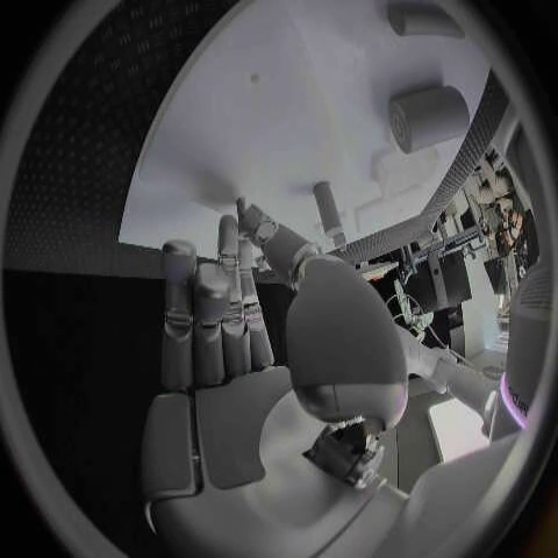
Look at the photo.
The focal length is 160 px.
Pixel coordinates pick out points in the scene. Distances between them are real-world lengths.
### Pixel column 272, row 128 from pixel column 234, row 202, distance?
That's roughly 0.079 m.

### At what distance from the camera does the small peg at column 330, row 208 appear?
0.120 m.

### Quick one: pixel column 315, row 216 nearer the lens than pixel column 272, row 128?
no

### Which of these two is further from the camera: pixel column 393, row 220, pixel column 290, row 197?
Farther: pixel column 393, row 220

